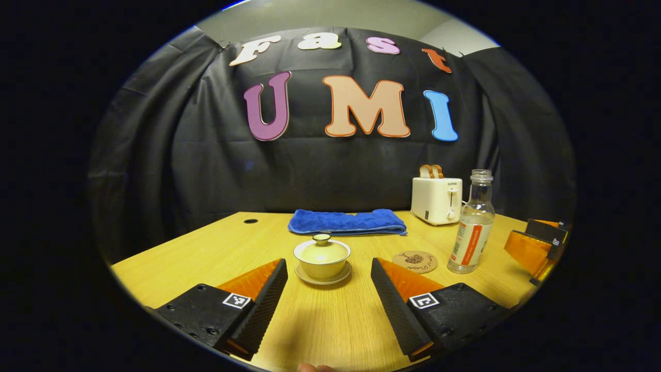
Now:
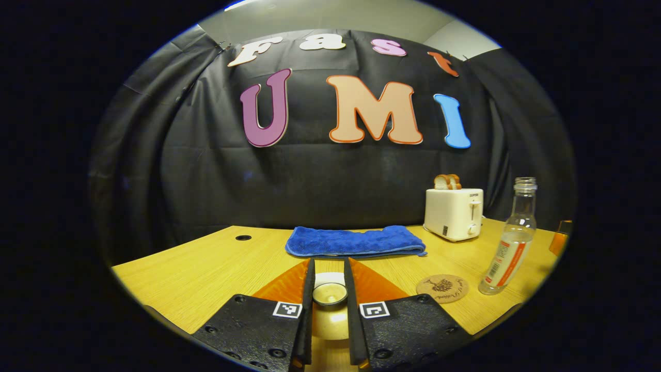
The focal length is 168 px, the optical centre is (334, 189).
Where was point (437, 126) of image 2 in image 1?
[425, 120]
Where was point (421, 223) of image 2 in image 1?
[408, 208]
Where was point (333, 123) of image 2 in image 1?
[329, 119]
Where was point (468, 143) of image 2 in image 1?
[455, 136]
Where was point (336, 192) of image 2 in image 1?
[331, 180]
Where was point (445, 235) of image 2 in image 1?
[427, 219]
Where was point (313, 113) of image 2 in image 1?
[311, 110]
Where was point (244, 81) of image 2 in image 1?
[246, 80]
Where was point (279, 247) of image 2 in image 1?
[282, 227]
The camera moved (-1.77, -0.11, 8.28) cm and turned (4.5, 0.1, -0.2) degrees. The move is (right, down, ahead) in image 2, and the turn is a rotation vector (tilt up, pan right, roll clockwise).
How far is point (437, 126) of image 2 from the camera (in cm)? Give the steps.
Same point in image 1: (425, 120)
Lens distortion: too large to triangulate
Depth: about 52.6 cm
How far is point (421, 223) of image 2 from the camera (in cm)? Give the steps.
Same point in image 1: (408, 208)
Lens distortion: too large to triangulate
Depth: about 59.4 cm
